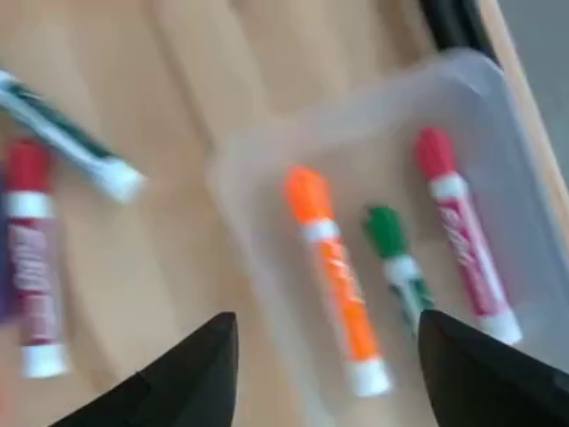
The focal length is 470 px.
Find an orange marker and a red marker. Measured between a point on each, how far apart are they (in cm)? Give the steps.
Orange marker: at (306, 185), depth ≈ 24.3 cm
Red marker: at (31, 218), depth ≈ 23.4 cm
Offset across the image ≈ 13.9 cm
Depth offset = 24.3 − 23.4 = 0.9 cm
Distance = √(offset across the image² + depth offset²) = √(13.9² + 0.9²) = 13.9 cm
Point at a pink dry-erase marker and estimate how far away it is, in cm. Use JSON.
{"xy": [432, 149], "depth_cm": 24.2}
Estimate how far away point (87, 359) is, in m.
0.248
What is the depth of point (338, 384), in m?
0.250
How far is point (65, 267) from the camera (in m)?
0.247
